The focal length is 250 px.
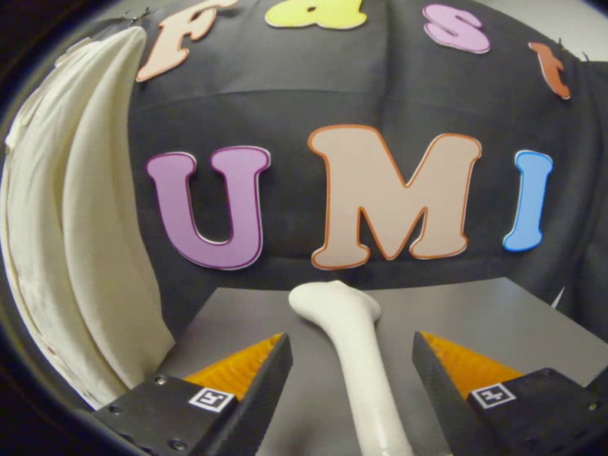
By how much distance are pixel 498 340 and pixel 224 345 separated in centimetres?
32.7

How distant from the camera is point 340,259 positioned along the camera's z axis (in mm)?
498

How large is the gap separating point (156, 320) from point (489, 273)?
684mm

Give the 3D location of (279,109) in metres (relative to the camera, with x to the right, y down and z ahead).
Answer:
(-0.058, -0.253, 0.424)

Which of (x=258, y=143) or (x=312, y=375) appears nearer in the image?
(x=312, y=375)

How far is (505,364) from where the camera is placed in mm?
161

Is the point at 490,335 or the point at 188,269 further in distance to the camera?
the point at 188,269

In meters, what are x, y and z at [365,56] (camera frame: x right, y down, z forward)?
(0.098, -0.401, 0.384)

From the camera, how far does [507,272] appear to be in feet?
1.616

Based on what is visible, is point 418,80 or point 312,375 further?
point 418,80

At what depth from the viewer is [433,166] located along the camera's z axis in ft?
1.412

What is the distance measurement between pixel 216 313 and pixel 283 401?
193mm

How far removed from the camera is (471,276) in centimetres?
50.1

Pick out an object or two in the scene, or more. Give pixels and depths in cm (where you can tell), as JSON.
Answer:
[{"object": "white garment steamer", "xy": [355, 347], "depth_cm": 18.3}, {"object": "cream-white garment", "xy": [84, 232]}, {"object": "grey table", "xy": [521, 325], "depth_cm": 21.7}]

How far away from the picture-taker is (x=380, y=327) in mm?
278

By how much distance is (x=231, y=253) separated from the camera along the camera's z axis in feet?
1.765

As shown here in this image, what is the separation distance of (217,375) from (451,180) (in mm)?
517

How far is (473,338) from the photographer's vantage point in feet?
0.722
